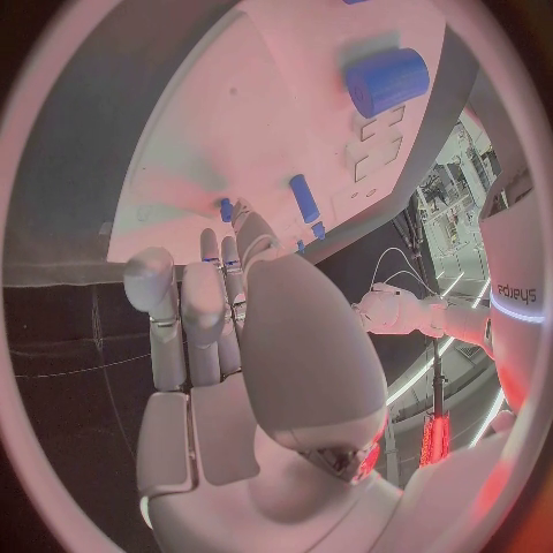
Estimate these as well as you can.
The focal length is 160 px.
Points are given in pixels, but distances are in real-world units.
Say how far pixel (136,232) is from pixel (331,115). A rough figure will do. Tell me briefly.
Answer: Approximately 8 inches.
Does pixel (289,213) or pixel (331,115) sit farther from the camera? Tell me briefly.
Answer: Pixel (289,213) is further.
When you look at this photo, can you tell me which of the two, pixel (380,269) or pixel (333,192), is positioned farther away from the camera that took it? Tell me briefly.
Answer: Pixel (380,269) is further away.
